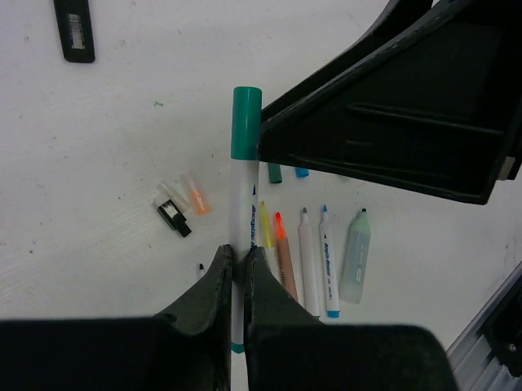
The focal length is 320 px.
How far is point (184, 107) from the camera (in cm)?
30.6
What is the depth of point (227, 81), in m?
0.334
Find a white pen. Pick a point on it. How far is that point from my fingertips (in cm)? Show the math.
Where the fingertips would meet: at (248, 250), depth ≈ 14.8 cm
White pen: at (325, 228), depth ≈ 32.9 cm
Ahead = object depth − fingertip depth = 32.9 − 14.8 = 18.1 cm
Right of the fingertips ≈ 6.9 cm
Down from the fingertips ≈ 0.7 cm
Total distance = √(ahead² + right² + down²) = √(18.1² + 6.9² + 0.7²) = 19.4 cm
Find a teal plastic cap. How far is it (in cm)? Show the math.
Location: (247, 97)
Opposite edges: (244, 160), (248, 86)
Apparent size = √((248 − 244)² + (160 − 86)²) = 74 px
Actual size ≈ 2.9 cm
Depth = focal length × actual size ÷ apparent size = 320 × 2.9 ÷ 74 = 12.5 cm
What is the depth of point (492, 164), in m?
0.102
